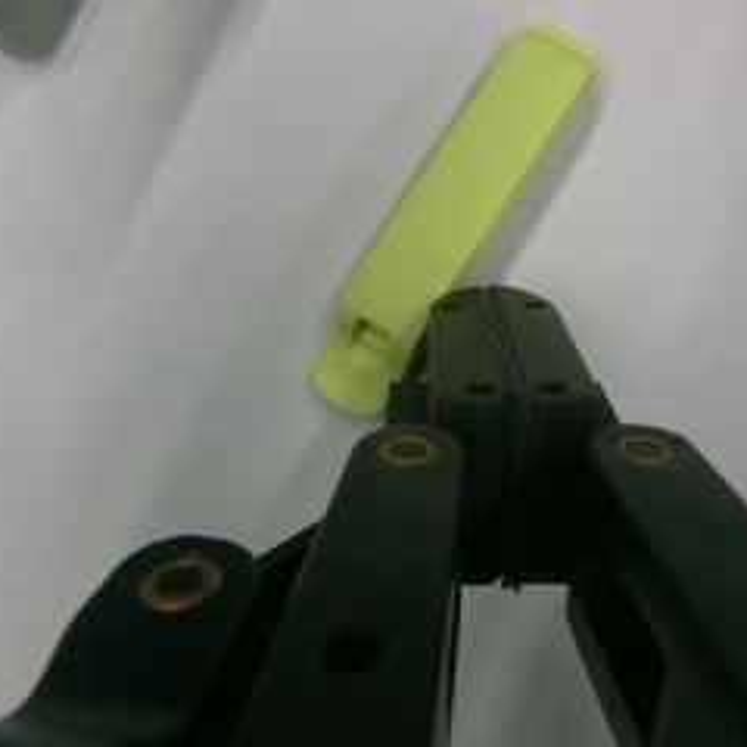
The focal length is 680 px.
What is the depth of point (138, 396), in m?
0.107
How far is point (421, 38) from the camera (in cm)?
10.9
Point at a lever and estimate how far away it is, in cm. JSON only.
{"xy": [459, 216], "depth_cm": 10.4}
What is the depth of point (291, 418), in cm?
10.8
